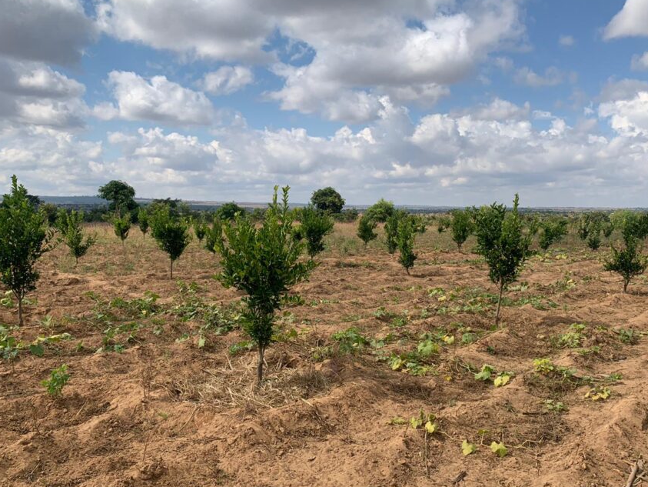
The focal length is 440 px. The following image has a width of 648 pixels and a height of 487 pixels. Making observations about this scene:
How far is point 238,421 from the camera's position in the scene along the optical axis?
6.36 metres

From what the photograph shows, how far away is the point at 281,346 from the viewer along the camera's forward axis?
32.3 ft

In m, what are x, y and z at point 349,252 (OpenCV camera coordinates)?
(1.73, 0.64, 30.49)

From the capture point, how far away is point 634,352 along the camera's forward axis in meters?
10.1

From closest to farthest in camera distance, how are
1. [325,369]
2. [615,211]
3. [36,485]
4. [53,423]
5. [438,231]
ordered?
[36,485], [53,423], [325,369], [438,231], [615,211]

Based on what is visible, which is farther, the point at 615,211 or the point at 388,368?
the point at 615,211

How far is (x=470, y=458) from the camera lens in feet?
19.0

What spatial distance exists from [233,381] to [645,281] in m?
18.2

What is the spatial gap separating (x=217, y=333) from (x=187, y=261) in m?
15.4

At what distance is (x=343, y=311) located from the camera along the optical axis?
1380 cm

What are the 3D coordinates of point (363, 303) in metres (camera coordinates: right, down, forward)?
(1.32, 2.03, 15.01)

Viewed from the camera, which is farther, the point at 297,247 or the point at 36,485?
the point at 297,247

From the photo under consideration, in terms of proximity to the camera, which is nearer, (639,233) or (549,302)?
(549,302)

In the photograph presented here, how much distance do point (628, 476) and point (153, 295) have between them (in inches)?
470

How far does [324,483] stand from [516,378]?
15.6 ft

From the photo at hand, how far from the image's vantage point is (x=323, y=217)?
77.8ft

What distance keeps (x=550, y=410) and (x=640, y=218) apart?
36.5 meters

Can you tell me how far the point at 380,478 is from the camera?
524 centimetres

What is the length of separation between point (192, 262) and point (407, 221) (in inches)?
478

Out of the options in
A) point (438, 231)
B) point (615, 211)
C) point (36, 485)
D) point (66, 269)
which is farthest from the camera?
point (615, 211)

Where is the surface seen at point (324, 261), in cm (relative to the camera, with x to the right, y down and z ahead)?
(3, 106, 2521)

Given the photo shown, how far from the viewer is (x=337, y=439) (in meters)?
6.15

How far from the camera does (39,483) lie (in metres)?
4.92
